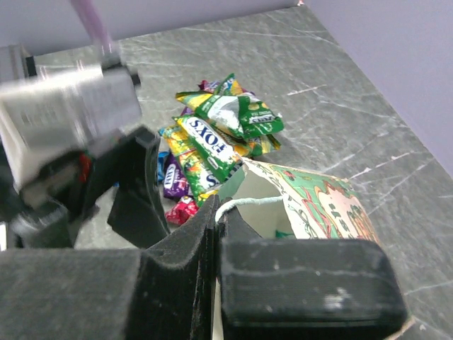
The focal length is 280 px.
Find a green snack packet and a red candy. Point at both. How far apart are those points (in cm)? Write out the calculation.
Green snack packet: at (224, 161), depth ~ 42.2 cm
Red candy: at (186, 208), depth ~ 43.2 cm
Offset in the image plane ~ 9.4 cm
Depth offset = 43.2 - 42.2 = 1.0 cm
Straight-line distance = sqrt(offset in the image plane**2 + depth offset**2) = sqrt(9.4**2 + 1.0**2) = 9.5 cm
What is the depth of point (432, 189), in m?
0.547
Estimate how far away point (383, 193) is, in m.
0.530
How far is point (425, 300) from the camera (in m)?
0.447
